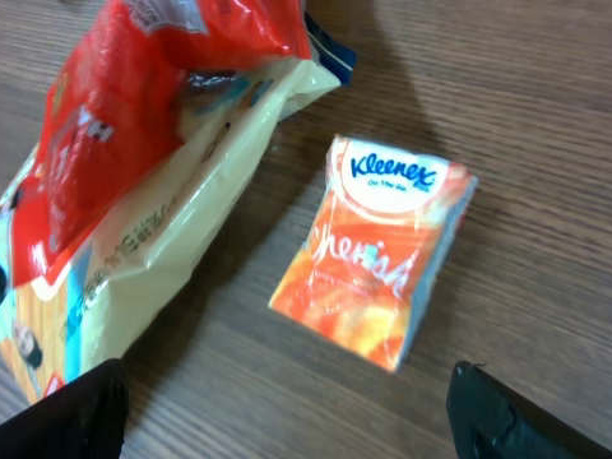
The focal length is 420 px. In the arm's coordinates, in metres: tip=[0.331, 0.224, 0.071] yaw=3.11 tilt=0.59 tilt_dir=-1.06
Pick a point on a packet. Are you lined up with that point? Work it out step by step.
Packet: at (356, 286)
Going straight down, the gripper lands at: (338, 337)
Gap right in the image ≈ 0.006 m
Gap up in the image ≈ 0.018 m
Image right, in the arm's axes = (cos(yaw), sin(yaw)) = (cos(3.11), sin(3.11)) = (-1.000, 0.032)
Image up, in the arm's axes = (-sin(yaw), cos(yaw)) = (-0.032, -1.000)
Move = gap right × image right + gap up × image up = 0.006 × (-1.000, 0.032) + 0.018 × (-0.032, -1.000) = (-0.007, -0.018) m
Goal = tip + move = (0.331, 0.224) + (-0.007, -0.018) = (0.324, 0.206) m
Distance to move = √((-0.007)² + (-0.018)²) = 0.019 m
Lined up (within 0.02 m)? 0.019 < 0.02, so yes
